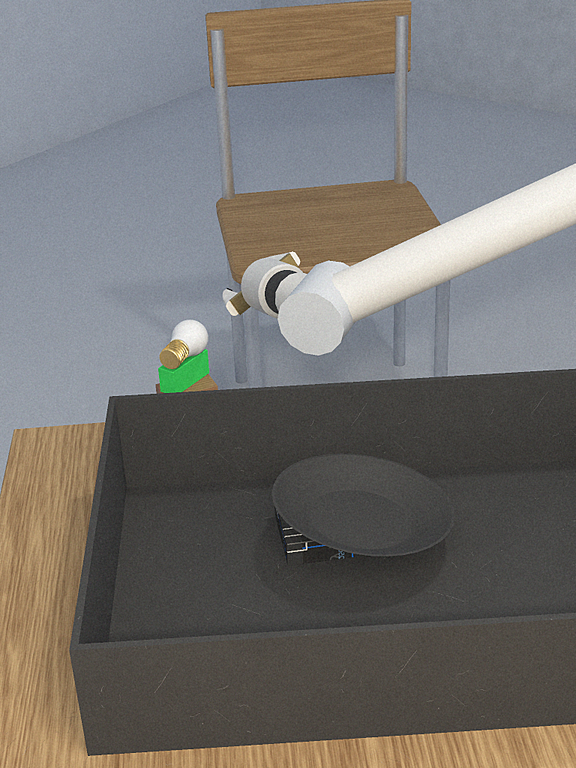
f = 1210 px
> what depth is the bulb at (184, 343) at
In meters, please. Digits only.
1.35
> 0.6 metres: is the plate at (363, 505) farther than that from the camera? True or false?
True
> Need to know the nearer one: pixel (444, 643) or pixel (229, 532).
pixel (444, 643)
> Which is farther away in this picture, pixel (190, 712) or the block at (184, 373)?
block at (184, 373)
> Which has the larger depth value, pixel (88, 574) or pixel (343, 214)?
pixel (343, 214)
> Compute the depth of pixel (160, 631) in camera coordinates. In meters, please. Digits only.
1.16
